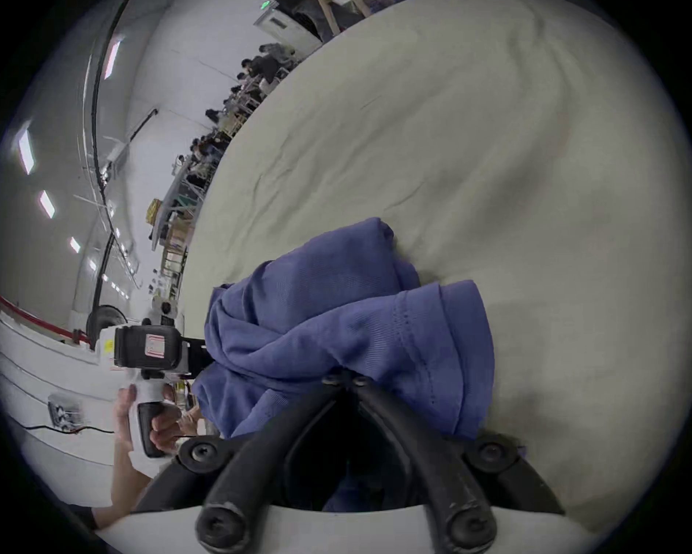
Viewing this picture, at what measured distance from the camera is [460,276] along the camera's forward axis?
0.320 ft

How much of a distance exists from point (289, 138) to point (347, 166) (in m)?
0.21

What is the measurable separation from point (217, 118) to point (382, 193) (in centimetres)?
569.2

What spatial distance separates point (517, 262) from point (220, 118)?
576.8cm

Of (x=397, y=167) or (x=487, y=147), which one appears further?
(x=397, y=167)

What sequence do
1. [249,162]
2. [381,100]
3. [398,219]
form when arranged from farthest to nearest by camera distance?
[249,162]
[381,100]
[398,219]

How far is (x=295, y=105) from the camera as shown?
35.4cm

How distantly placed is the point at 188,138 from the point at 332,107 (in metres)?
10.01

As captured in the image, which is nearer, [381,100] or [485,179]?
[485,179]

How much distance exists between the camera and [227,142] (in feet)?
14.37

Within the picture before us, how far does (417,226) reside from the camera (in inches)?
4.53

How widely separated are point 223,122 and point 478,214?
18.869 ft

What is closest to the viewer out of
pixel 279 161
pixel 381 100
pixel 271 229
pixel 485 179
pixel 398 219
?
pixel 485 179

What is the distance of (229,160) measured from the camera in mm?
757

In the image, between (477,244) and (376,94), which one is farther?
(376,94)

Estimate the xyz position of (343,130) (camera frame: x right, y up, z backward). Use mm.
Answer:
(-3, 162, -194)

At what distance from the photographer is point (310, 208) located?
0.19m

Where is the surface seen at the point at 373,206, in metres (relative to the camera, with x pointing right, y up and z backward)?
(0.020, 0.050, -0.141)

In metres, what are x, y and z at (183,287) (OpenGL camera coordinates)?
(-0.740, -0.049, -0.763)

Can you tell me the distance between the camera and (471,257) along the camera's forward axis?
0.10 meters

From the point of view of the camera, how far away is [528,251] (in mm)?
74

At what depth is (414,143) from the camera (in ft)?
0.42
